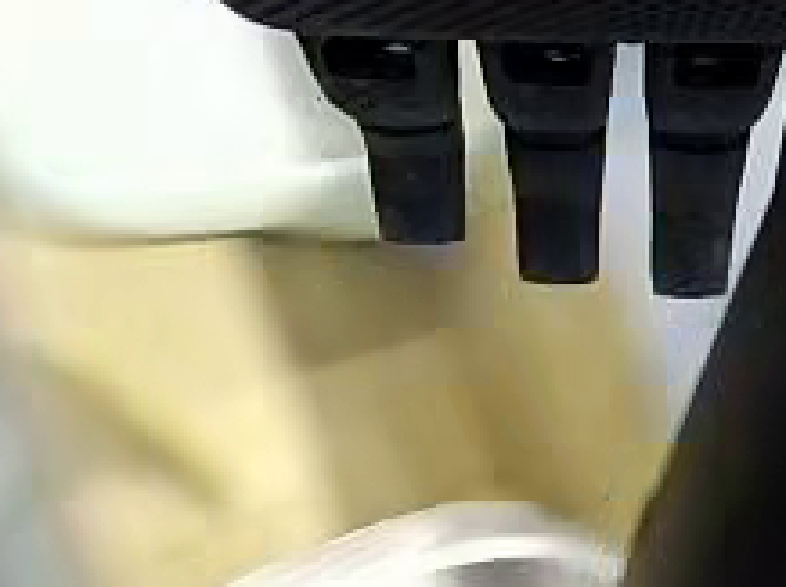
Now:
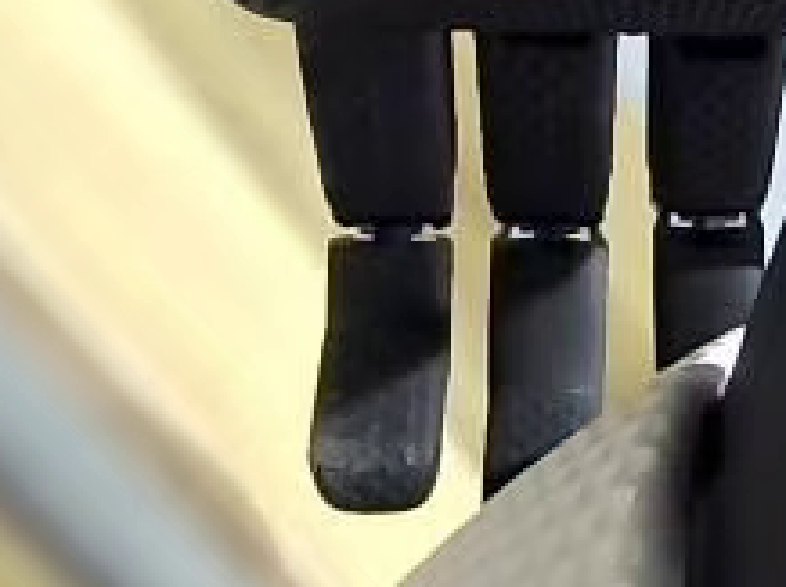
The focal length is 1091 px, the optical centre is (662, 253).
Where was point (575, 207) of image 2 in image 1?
on the gripper
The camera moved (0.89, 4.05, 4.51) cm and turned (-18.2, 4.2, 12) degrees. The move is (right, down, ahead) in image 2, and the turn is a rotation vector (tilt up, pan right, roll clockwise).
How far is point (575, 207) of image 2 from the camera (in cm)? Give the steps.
Match in image 1: it moves with the camera, so can't triangulate
Depth by eye: about 15.6 cm
